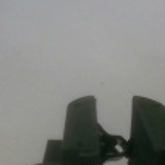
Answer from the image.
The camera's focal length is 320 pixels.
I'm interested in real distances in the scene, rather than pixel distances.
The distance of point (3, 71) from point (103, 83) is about 0.100 metres.
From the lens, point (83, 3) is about 0.384 metres away.
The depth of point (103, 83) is 0.299 metres.
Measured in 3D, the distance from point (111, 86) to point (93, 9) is 0.118 metres.
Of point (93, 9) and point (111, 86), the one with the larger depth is point (93, 9).
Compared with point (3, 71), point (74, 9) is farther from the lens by 0.059 metres.
